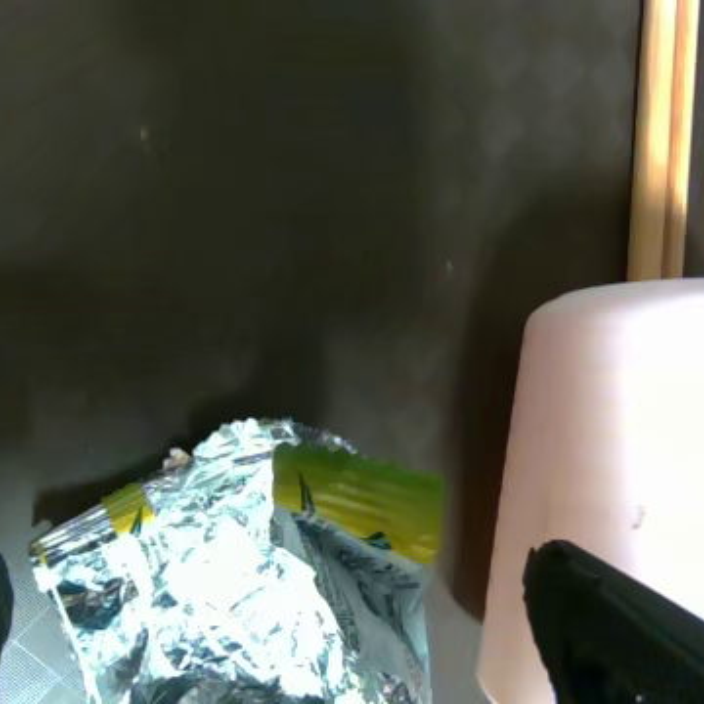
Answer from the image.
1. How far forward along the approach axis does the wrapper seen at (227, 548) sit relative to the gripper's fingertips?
Roughly 0.027 metres.
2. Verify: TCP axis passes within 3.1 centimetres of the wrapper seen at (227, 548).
Yes.
